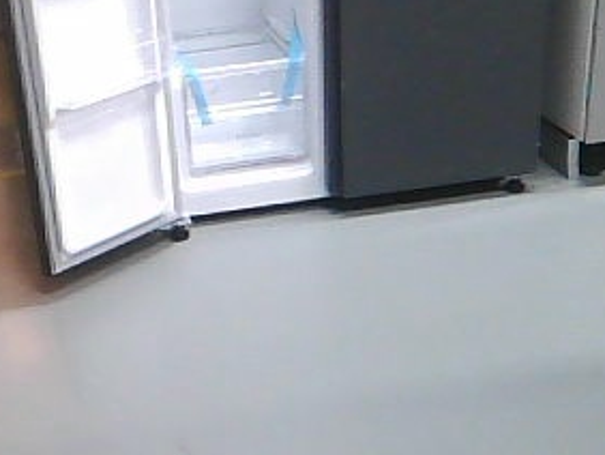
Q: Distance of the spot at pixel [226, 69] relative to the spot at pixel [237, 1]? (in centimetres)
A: 37cm
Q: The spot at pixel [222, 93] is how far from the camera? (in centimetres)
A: 238cm
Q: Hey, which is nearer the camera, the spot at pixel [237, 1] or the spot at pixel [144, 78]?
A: the spot at pixel [144, 78]
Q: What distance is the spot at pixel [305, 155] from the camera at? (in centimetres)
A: 249cm
